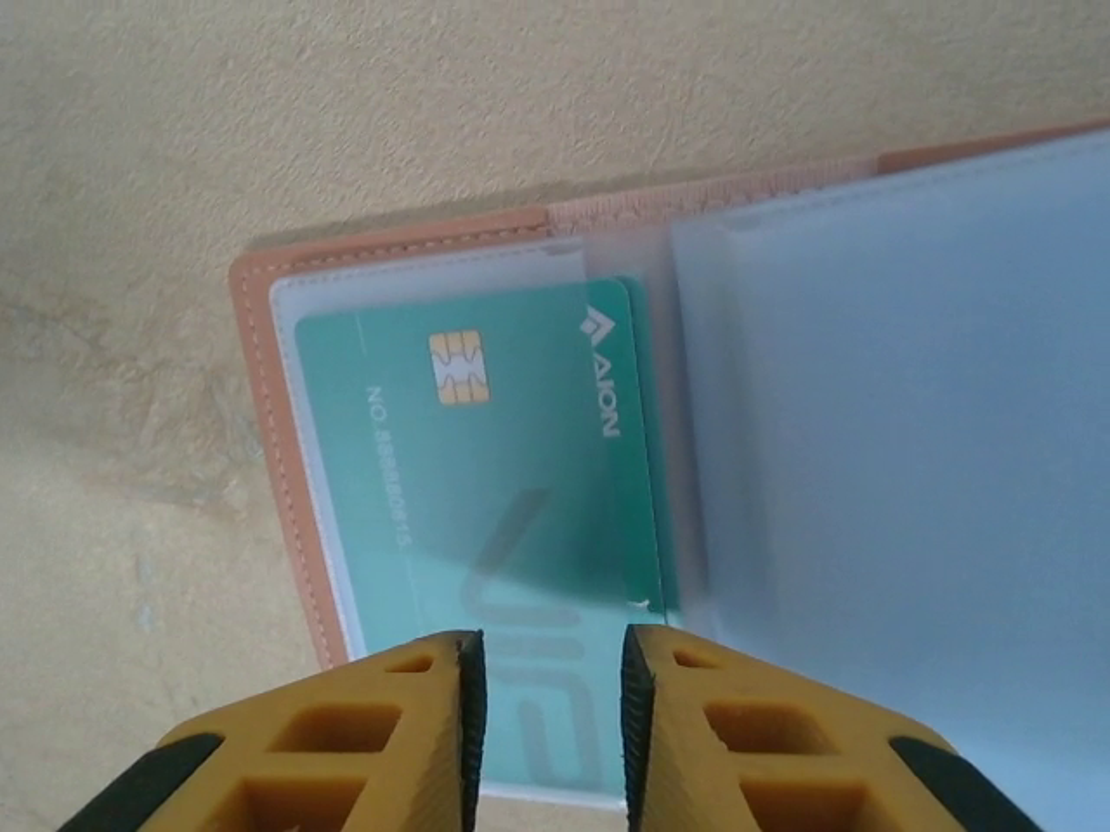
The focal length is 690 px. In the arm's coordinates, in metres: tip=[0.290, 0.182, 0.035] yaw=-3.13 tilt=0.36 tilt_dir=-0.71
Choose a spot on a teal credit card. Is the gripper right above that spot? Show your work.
Teal credit card: at (503, 434)
Going straight down, the gripper lands at: (582, 605)
Gap right in the picture: about -0.013 m
Gap up in the picture: about 0.027 m
Picture right, in the arm's axes = (cos(yaw), sin(yaw)) = (cos(-3.13), sin(-3.13)) = (-1.000, -0.012)
Picture up, in the arm's axes = (-sin(yaw), cos(yaw)) = (0.012, -1.000)
Move = gap right * picture right + gap up * picture up = -0.013 * (-1.000, -0.012) + 0.027 * (0.012, -1.000) = (0.013, -0.027) m
New position = tip + move = (0.290, 0.182) + (0.013, -0.027) = (0.303, 0.155) m
Distance to move = sqrt(0.013^2 + (-0.027)^2) = 0.030 m
Lined up (within 0.02 m)? 0.030 >= 0.02, so no
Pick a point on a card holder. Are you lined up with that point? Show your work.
Card holder: at (274, 451)
Going straight down, the gripper lands at: (582, 605)
Gap right in the picture: about -0.062 m
Gap up in the picture: about 0.018 m
Picture right, in the arm's axes = (cos(yaw), sin(yaw)) = (cos(-3.13), sin(-3.13)) = (-1.000, -0.012)
Picture up, in the arm's axes = (-sin(yaw), cos(yaw)) = (0.012, -1.000)
Move = gap right * picture right + gap up * picture up = -0.062 * (-1.000, -0.012) + 0.018 * (0.012, -1.000) = (0.062, -0.017) m
New position = tip + move = (0.290, 0.182) + (0.062, -0.017) = (0.352, 0.165) m
Distance to move = sqrt(0.062^2 + (-0.017)^2) = 0.064 m
Lined up (within 0.02 m)? 0.064 >= 0.02, so no
